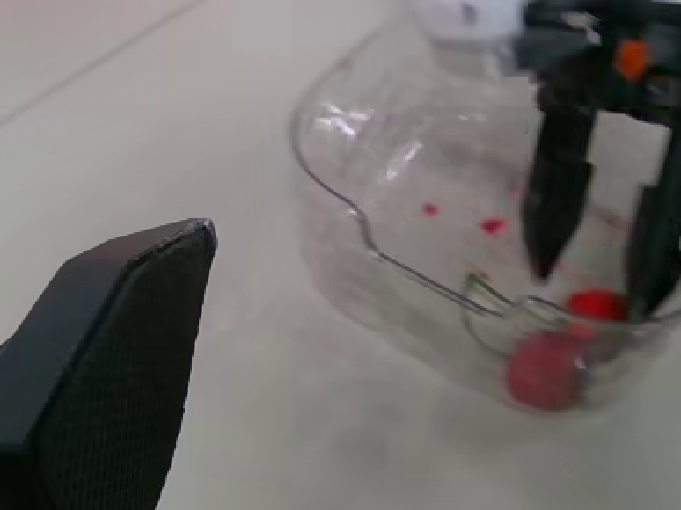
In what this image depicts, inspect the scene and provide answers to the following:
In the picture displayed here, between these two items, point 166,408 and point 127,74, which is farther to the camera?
point 127,74

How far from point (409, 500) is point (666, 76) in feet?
0.51

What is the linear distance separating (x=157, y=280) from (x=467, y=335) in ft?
0.67

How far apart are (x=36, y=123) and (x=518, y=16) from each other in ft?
0.85

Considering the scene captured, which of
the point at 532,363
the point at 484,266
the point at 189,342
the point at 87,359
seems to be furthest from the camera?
the point at 484,266

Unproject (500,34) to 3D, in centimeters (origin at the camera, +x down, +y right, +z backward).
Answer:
(-5.8, 4.2, -17.6)

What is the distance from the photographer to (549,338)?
0.24 meters

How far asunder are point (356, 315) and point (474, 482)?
0.249ft

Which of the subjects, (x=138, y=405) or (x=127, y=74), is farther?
(x=127, y=74)

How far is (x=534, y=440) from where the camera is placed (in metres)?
0.24

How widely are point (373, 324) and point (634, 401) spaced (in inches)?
3.96

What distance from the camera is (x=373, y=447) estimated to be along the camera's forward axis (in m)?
0.24

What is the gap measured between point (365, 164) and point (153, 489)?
0.25m

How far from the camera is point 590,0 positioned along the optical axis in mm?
180

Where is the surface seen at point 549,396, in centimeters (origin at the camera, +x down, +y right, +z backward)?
(4.9, 7.3, -24.3)

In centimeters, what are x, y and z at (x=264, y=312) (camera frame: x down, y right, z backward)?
(2.2, -2.9, -27.6)

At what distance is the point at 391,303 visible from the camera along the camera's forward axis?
279 mm

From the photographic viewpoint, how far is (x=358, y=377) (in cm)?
26.0

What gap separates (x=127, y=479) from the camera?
0.07 metres

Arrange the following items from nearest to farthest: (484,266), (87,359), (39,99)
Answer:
(87,359) < (484,266) < (39,99)

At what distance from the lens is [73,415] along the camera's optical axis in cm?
6.3

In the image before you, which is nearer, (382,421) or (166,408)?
(166,408)

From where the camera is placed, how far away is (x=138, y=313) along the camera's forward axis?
75 millimetres
